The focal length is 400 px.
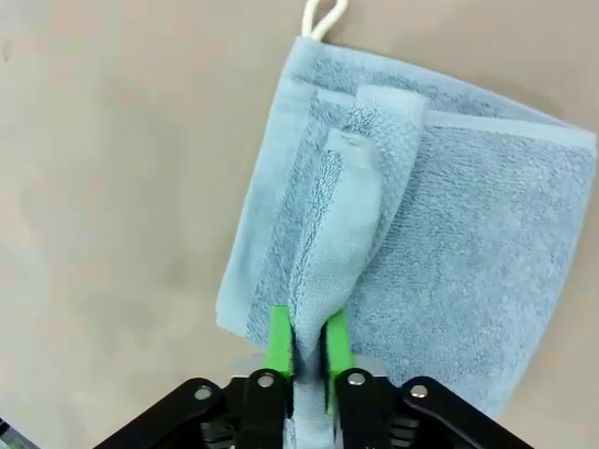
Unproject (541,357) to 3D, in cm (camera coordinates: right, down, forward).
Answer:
(14.8, 8.2, 20.4)

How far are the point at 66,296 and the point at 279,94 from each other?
0.827 ft

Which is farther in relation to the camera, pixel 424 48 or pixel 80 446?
pixel 80 446

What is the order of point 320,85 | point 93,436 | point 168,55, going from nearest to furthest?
point 320,85
point 168,55
point 93,436

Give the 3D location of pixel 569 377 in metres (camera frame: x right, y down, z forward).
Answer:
(0.174, 0.099, 0.202)

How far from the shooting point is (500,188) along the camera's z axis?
171 millimetres

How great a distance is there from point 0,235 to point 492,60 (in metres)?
0.424

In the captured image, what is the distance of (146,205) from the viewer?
0.249 meters

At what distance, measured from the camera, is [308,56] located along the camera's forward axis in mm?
191

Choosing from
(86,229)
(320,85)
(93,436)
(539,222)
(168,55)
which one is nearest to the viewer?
(539,222)

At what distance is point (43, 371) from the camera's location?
351 millimetres

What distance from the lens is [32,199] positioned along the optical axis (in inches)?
11.16

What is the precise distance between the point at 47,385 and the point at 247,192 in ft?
1.151

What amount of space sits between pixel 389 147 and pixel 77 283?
0.266 metres

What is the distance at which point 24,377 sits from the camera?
0.372m

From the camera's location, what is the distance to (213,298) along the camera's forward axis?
0.254 metres

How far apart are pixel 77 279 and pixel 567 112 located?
357 millimetres

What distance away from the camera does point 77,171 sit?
0.854ft

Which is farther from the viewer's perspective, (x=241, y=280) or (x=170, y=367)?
(x=170, y=367)

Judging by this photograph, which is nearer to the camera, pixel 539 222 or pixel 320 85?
pixel 539 222

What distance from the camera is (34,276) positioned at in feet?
1.012

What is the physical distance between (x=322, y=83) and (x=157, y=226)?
14.0 cm

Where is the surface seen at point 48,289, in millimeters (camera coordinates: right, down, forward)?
(-225, 59, 306)
